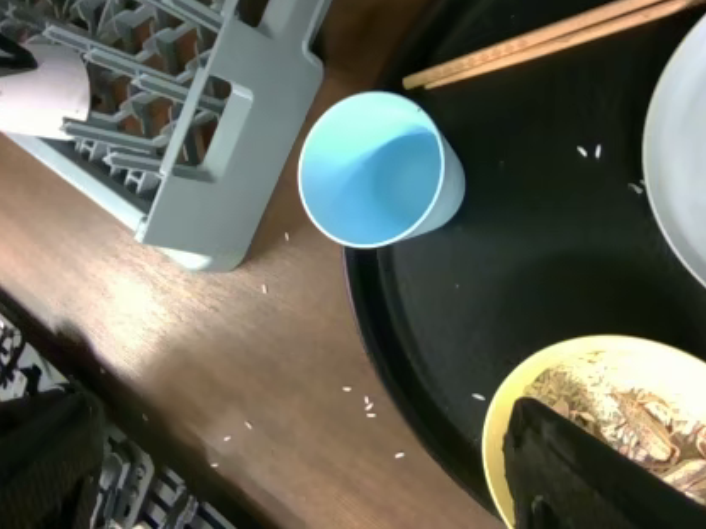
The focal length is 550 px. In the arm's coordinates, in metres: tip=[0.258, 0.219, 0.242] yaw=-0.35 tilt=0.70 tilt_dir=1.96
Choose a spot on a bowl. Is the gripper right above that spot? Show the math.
Bowl: pixel (669, 373)
Spot straight below the gripper: (521, 311)
Gap right in the picture: about 0.068 m
Gap up in the picture: about -0.023 m
Picture right, in the arm's axes = (cos(yaw), sin(yaw)) = (cos(-0.35), sin(-0.35)) = (0.939, -0.343)
Picture up, in the arm's axes = (-sin(yaw), cos(yaw)) = (0.343, 0.939)
Move = gap right * picture right + gap up * picture up = 0.068 * (0.939, -0.343) + (-0.023) * (0.343, 0.939) = (0.056, -0.045) m
Target = tip + move = (0.258, 0.219) + (0.056, -0.045) = (0.314, 0.174) m
Length of the move = sqrt(0.056^2 + (-0.045)^2) = 0.072 m
Lined up (within 0.02 m)? 0.072 >= 0.02, so no
